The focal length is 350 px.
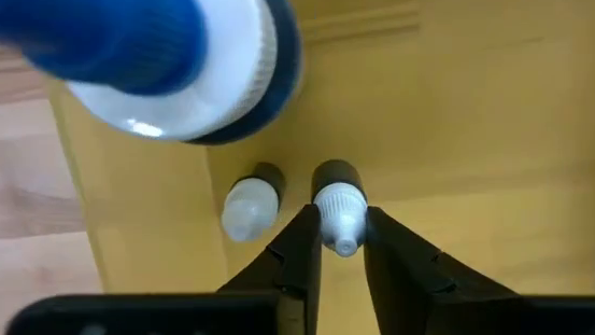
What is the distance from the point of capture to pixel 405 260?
0.231 feet

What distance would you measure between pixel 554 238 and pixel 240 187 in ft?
0.45

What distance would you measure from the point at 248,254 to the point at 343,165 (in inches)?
2.32

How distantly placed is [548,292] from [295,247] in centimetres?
14.5

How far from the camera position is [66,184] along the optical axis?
0.15 m

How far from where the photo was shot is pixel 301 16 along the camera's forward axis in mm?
130

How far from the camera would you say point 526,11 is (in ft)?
0.41

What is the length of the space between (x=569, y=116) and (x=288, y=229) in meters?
0.13

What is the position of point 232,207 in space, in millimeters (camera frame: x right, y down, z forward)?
(-19, 12, 106)

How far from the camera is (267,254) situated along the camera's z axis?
0.238 ft

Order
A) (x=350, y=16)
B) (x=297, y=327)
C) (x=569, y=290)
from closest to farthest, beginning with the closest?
(x=297, y=327)
(x=350, y=16)
(x=569, y=290)

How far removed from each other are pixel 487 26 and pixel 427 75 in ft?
0.09

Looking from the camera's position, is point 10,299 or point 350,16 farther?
point 10,299

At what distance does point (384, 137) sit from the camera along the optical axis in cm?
14.0

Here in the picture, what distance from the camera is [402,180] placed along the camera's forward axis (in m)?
0.14

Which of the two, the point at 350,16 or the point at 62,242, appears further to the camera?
the point at 62,242

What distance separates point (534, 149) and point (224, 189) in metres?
0.13

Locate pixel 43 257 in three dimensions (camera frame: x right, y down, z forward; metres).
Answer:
(-0.113, 0.040, 0.160)

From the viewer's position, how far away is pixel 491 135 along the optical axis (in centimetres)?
13.7

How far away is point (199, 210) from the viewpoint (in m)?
0.15

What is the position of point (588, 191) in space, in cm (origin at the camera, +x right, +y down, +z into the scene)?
(12.4, 1.0, 14.1)

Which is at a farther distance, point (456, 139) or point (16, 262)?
point (16, 262)

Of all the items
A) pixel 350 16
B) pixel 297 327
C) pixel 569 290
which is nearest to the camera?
pixel 297 327
